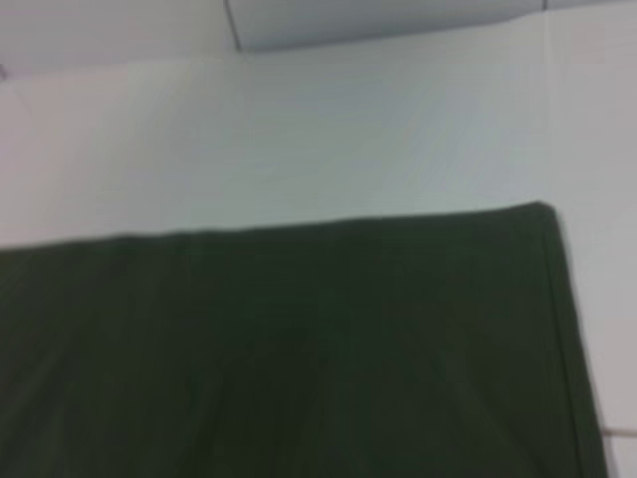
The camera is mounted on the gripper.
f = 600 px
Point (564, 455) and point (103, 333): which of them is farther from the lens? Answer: point (103, 333)
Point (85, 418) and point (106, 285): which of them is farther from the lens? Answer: point (106, 285)
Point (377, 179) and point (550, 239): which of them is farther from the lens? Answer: point (377, 179)
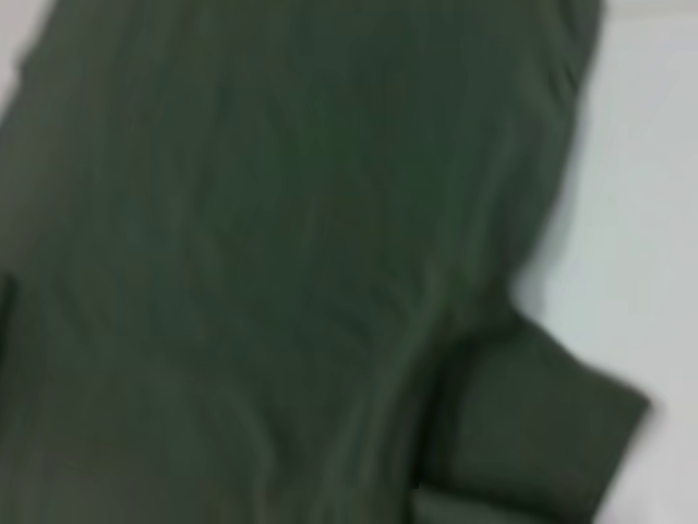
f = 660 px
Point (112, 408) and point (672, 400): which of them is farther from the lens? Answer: point (112, 408)
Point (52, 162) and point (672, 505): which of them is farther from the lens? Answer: point (52, 162)
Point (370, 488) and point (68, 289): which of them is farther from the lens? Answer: point (68, 289)
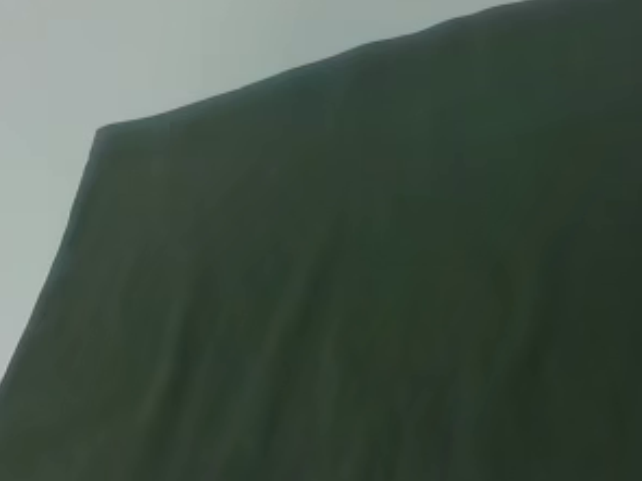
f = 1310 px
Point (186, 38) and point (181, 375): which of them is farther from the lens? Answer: point (186, 38)
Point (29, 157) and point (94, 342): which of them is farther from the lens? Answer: point (29, 157)
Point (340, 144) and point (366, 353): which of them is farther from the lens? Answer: point (340, 144)
